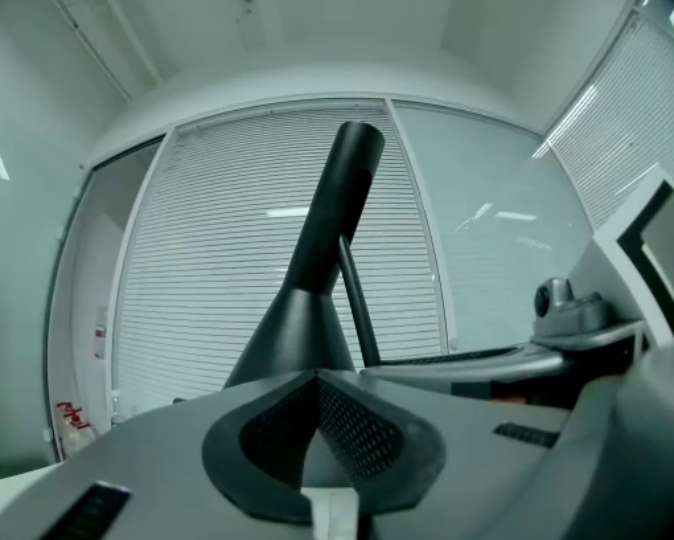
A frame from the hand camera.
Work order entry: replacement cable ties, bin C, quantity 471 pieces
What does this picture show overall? A wide-angle view of an office-like room with glass panels and blinds, with a dark tube flaring into a cone and grey equipment in the foreground.
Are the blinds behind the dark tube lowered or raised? The blinds are lowered.
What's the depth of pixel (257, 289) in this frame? 586 mm
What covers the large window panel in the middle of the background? Horizontal slatted blinds
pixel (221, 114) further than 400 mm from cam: Yes
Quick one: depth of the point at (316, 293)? 151 mm
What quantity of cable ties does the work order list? The work order lists 471 pieces.
